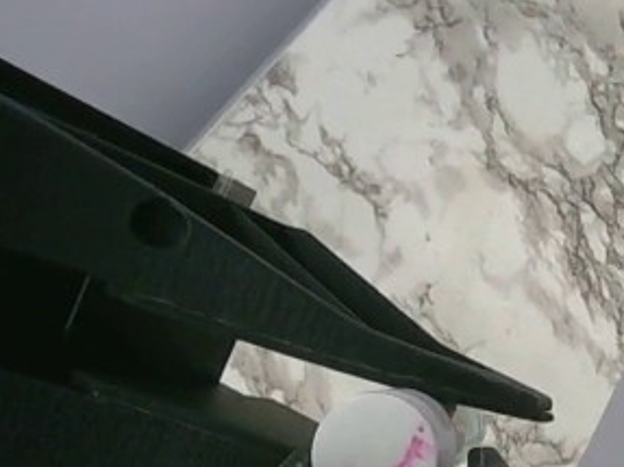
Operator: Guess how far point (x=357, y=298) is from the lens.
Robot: Approx. 7.6 inches
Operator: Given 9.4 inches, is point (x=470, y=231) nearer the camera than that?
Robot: No
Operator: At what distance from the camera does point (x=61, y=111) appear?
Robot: Approx. 6.4 inches
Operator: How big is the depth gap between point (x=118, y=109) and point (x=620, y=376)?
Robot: Approx. 11.0 inches
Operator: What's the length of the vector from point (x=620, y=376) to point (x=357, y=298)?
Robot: Approx. 12.0 inches
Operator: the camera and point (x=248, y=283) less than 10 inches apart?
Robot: Yes
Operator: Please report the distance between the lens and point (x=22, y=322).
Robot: Approx. 6.3 inches
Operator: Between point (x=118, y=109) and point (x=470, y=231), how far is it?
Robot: Approx. 12.9 inches
